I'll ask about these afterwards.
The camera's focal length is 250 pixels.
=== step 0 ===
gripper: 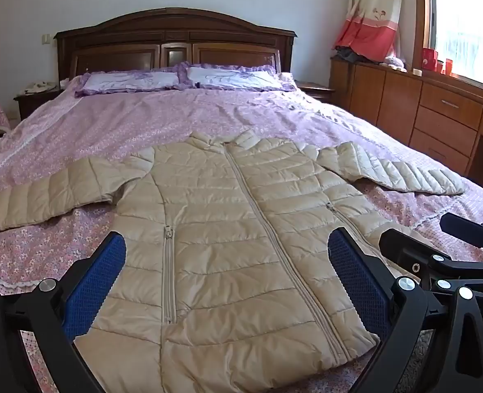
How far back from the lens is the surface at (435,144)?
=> 124.2 cm
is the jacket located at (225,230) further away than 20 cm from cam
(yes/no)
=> yes
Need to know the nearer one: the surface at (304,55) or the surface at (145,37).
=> the surface at (145,37)
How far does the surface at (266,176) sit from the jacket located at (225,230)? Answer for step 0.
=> 18.2 cm
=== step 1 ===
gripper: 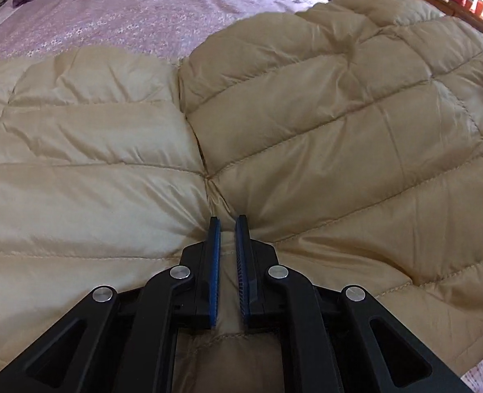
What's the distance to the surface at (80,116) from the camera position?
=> 11.1 cm
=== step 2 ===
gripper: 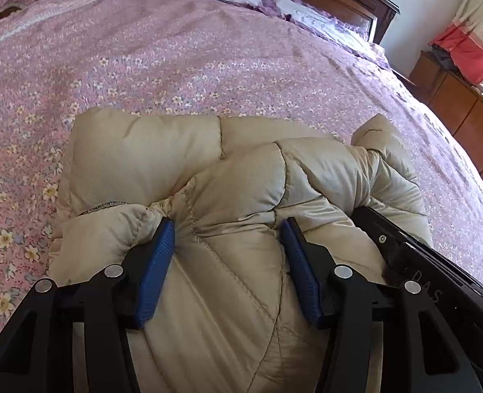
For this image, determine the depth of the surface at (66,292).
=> 6.5 cm
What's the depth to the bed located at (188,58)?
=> 29.1 cm
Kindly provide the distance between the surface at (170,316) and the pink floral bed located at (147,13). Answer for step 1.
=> 50.0 cm
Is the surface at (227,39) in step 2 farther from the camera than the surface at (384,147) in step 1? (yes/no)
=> yes
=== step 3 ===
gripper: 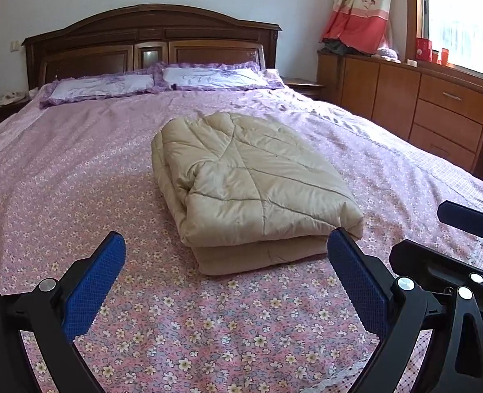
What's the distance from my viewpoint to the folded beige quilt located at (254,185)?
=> 22.7 cm
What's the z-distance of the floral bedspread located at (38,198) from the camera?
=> 31.3 cm
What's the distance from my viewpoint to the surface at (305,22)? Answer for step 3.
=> 179.5 cm
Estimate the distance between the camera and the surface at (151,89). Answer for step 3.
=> 115.6 cm
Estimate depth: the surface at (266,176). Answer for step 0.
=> 46.6 cm
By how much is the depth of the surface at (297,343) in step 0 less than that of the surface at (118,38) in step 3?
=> 120.8 cm
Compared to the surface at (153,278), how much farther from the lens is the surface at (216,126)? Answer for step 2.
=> 5.2 cm
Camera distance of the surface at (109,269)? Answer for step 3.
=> 9.1 cm
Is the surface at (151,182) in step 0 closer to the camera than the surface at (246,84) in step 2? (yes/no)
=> no
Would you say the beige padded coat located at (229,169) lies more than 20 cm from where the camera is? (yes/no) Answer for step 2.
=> no
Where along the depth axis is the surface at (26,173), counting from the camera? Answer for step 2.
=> 11.4 cm
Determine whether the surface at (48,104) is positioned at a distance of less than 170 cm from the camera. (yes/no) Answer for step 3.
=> yes
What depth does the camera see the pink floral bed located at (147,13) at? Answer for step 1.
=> 35.2 cm
